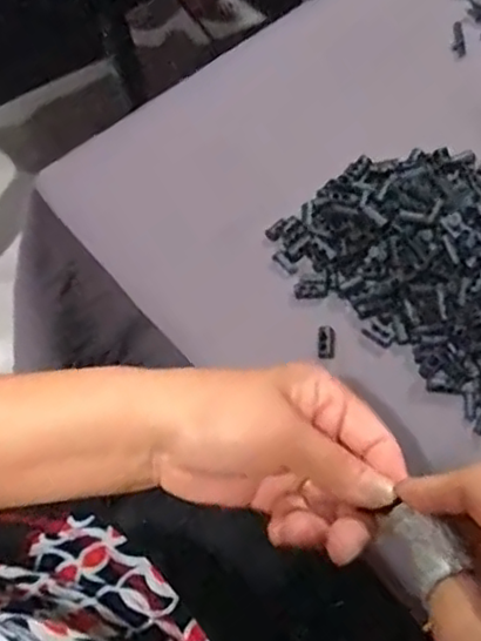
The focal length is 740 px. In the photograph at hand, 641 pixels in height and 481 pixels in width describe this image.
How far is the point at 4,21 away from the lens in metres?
0.797

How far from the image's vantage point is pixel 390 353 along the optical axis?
447 millimetres

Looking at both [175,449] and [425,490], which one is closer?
[425,490]

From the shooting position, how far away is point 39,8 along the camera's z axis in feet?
2.646

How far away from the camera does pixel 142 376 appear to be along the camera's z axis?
34.5 cm

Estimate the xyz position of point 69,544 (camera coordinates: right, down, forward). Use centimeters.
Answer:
(-11.0, 14.4, 47.8)

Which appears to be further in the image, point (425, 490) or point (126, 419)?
point (126, 419)

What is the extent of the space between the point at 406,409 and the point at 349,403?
0.331 ft

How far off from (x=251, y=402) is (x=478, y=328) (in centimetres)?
17.2

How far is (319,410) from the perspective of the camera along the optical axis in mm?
345

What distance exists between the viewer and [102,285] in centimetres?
63.1

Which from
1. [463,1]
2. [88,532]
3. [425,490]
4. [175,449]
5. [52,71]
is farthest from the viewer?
[52,71]

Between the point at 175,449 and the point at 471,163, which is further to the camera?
the point at 471,163

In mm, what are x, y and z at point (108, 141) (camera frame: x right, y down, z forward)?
(-95, -128, 520)

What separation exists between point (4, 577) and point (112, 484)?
0.449 ft

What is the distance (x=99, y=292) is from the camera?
633mm

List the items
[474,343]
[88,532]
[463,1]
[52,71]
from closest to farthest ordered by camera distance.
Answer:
[474,343]
[88,532]
[463,1]
[52,71]

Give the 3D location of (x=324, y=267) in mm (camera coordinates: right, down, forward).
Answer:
(53, -34, 467)

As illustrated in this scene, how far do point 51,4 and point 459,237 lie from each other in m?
0.585

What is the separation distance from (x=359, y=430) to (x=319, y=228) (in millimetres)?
170

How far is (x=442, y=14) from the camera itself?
0.576m

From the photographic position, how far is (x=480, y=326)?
43.3 cm
